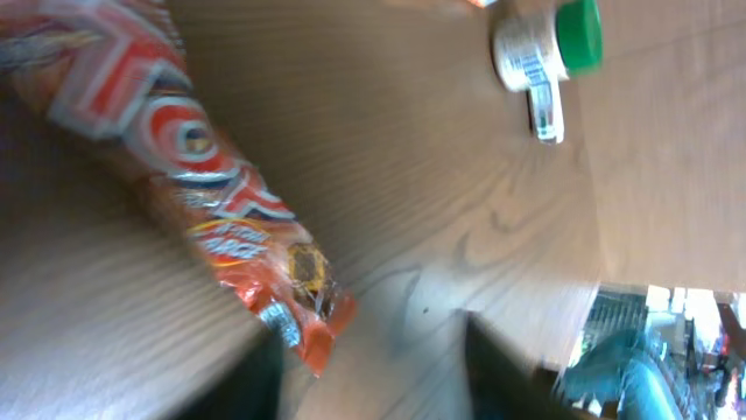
Guess how far the packet is from the lens. (in cm)
Answer: About 10.7 cm
To grab the packet, do I steer left or right?
Answer: Left
vertical offset of the packet from the tool axis in the gripper's own frame in cm?
Answer: Up 6.3 cm
